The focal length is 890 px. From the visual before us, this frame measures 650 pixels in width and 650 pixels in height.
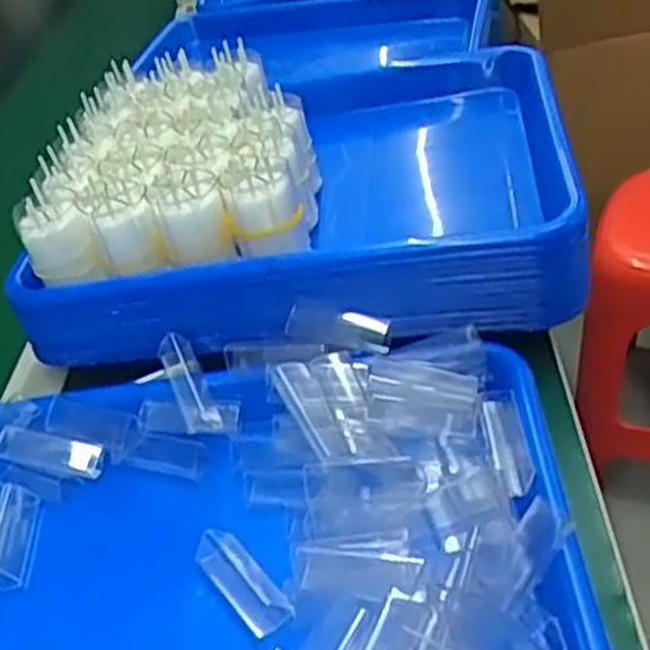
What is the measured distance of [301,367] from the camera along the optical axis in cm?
45.1

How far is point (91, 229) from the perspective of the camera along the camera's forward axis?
0.480 meters

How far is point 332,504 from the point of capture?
413 millimetres

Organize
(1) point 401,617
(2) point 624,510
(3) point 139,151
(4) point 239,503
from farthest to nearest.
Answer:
(2) point 624,510 → (3) point 139,151 → (4) point 239,503 → (1) point 401,617

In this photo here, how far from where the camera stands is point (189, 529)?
44.2 cm

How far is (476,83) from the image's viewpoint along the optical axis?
609 millimetres

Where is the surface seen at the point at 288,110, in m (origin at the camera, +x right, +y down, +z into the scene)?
(-0.022, -0.126, 0.517)

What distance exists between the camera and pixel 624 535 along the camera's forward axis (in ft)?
4.206

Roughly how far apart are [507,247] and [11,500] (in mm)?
285

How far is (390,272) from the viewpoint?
46.4 cm

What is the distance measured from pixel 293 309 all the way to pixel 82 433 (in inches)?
5.21

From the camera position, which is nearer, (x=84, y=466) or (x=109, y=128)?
(x=84, y=466)

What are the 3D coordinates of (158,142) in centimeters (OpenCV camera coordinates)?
(-10.0, -10.9, 52.6)

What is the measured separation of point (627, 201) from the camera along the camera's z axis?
1.182 metres

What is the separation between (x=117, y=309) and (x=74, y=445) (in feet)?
0.251

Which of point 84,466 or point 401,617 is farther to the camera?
point 84,466

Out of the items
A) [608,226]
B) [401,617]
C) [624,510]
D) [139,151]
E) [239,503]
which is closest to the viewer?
[401,617]

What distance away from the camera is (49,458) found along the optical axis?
467 millimetres

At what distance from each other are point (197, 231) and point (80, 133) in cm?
13.4

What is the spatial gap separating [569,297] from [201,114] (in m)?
0.243

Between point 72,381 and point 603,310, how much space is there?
0.772 meters

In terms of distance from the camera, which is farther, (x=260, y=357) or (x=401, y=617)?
(x=260, y=357)

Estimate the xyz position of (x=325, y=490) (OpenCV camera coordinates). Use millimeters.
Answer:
(0, 77, 418)
